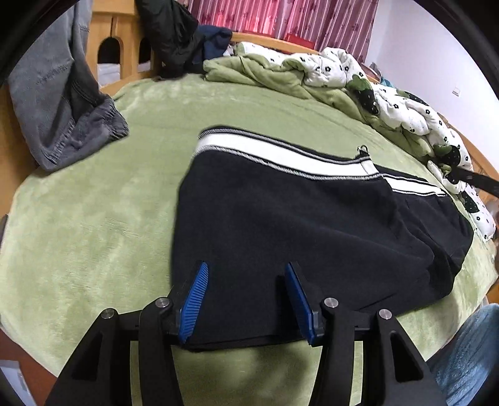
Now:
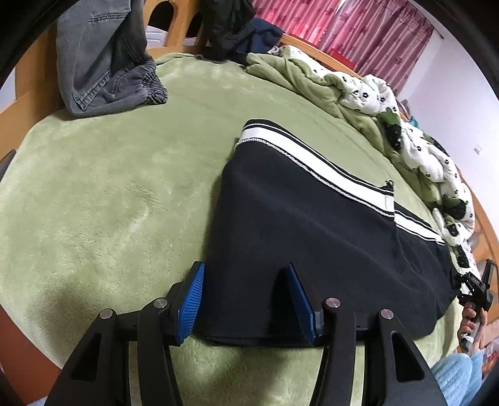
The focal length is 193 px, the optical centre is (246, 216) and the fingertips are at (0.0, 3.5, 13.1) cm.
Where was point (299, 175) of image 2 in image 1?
[259, 171]
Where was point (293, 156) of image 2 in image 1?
[247, 153]
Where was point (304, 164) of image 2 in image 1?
[260, 158]
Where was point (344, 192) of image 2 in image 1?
[309, 174]
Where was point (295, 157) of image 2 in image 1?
[249, 153]
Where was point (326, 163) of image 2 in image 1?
[289, 149]
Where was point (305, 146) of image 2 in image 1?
[263, 138]
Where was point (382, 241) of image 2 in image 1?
[369, 212]
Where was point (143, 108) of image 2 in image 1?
[108, 146]
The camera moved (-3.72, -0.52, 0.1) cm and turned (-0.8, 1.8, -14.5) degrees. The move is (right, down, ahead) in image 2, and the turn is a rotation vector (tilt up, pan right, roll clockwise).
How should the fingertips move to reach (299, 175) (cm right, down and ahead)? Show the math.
In image 1: (259, 171)
Lens distortion: small
Without the rotation = (259, 171) rotated by (0.8, -1.8, 14.5) degrees = (264, 172)
Disparity in x = 264 - 299 = -35 px
Pixels from centre = 264 - 246 = 18 px
Depth = (focal length · move right - pixels from centre · move ahead) / disparity = (193 · (-3.72) - 18 · 0.1) / (-35) = (-717.96 - 1.8) / (-35) = -719.76 / (-35) = 20.6 cm
Right of the camera ≈ 5.9 cm
Down from the camera ≈ -4.6 cm
From the fingertips = (right, down, depth) - fingertips = (5.9, -4.6, 20.6) - (0.0, 3.5, 13.1) = (5.9, -8.1, 7.5) cm
Would closing now pinch that exact spot? no
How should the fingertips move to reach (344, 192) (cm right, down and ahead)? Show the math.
In image 1: (309, 174)
Lens distortion: too large to triangulate
Depth by eye ≈ 22.3 cm
Right of the camera ≈ 12.7 cm
Down from the camera ≈ -3.2 cm
From the fingertips = (right, down, depth) - fingertips = (12.7, -3.2, 22.3) - (0.0, 3.5, 13.1) = (12.7, -6.7, 9.2) cm
Would closing now pinch that exact spot? no
